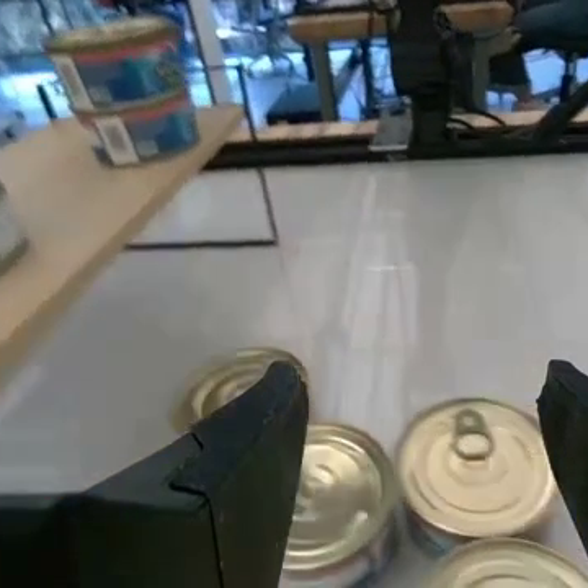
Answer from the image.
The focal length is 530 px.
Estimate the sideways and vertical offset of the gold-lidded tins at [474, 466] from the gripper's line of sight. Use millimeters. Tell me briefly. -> The offset is 42 mm to the right and 121 mm down.
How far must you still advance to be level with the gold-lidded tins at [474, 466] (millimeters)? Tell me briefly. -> About 133 mm.
